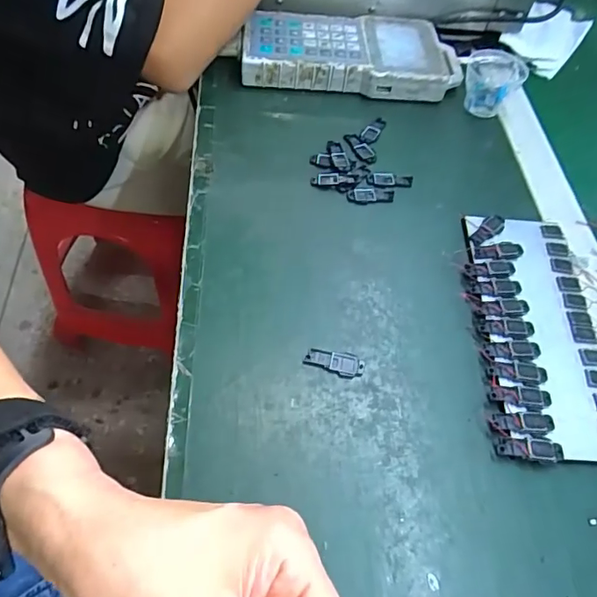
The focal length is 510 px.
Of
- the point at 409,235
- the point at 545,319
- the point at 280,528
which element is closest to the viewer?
the point at 280,528

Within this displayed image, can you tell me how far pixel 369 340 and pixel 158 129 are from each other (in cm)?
49.4

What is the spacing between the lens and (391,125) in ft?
1.630

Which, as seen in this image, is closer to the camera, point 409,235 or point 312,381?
point 312,381

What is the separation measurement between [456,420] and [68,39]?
435mm

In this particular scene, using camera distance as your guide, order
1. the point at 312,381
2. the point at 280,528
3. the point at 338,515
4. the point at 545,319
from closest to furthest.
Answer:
the point at 280,528 → the point at 338,515 → the point at 312,381 → the point at 545,319

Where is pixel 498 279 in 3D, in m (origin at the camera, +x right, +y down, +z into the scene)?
(0.152, -0.014, 0.390)

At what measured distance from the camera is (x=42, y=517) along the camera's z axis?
0.194 m

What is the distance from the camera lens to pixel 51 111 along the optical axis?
629 millimetres

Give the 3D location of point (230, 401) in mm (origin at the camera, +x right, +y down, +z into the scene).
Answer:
(-43, 65, 324)

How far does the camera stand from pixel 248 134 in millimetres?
469

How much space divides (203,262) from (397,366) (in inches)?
6.42

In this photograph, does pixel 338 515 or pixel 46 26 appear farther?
pixel 46 26

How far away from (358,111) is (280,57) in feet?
0.299

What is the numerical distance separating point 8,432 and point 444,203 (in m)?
0.364

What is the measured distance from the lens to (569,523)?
303 mm

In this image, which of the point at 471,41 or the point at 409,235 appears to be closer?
the point at 409,235

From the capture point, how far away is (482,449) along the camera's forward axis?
1.074ft

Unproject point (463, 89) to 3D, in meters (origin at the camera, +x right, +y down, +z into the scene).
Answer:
(0.167, -0.211, 0.516)

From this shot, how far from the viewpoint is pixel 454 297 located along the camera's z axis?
0.383 metres

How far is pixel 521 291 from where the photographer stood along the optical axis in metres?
0.387

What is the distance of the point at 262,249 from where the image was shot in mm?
404

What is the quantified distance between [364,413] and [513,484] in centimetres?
9.9
